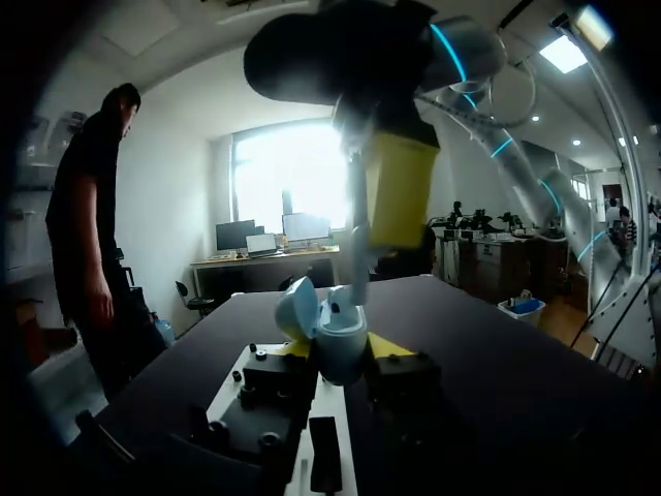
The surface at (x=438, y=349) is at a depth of 28 centimetres.
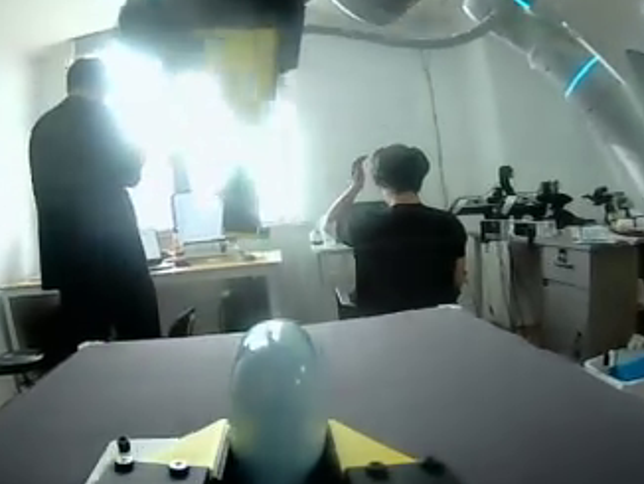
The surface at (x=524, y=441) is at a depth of 28 centimetres.
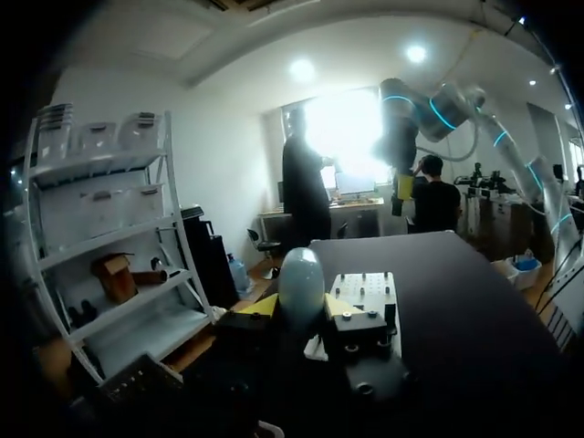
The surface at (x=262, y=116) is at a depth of 296 centimetres.
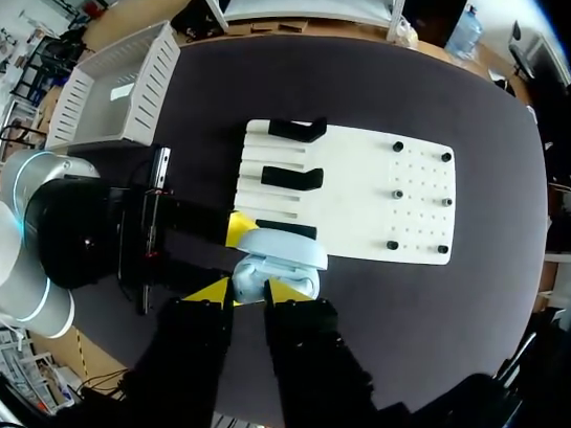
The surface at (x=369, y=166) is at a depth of 25 centimetres.
